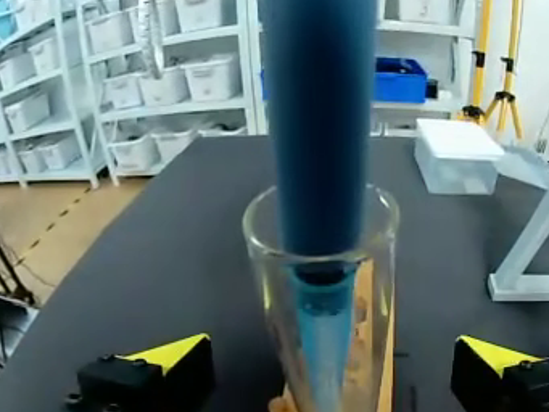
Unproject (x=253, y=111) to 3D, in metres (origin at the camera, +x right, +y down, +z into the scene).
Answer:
(-0.127, -0.525, 1.860)

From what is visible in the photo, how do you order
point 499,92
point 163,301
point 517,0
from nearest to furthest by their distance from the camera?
point 163,301 < point 517,0 < point 499,92

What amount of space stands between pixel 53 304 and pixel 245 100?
165.9cm

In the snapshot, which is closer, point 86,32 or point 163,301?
point 163,301

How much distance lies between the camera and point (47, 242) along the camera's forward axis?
187.2 cm

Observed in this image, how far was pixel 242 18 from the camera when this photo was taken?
158.3 centimetres

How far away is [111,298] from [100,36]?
2.12m

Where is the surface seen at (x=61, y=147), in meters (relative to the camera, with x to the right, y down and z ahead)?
(-1.852, -0.510, 2.485)

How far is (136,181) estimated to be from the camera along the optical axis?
239.0 centimetres

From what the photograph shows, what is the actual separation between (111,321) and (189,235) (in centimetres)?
14.5

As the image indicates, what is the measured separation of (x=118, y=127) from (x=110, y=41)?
2.508 ft

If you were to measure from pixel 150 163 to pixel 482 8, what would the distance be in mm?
2152

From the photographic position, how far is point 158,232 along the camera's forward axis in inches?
16.57

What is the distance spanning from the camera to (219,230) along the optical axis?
1.342 feet

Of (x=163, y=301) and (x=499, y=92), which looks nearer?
(x=163, y=301)

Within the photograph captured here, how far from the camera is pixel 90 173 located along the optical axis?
2.35m

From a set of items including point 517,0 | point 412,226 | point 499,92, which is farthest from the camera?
point 499,92

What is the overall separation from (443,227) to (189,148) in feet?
1.61

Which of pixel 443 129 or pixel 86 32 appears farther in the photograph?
pixel 86 32

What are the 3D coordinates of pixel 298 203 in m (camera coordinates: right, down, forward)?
(0.005, 0.000, 0.065)

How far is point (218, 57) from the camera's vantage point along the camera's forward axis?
1878 mm

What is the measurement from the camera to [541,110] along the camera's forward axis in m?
1.79

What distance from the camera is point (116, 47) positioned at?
1.84 metres
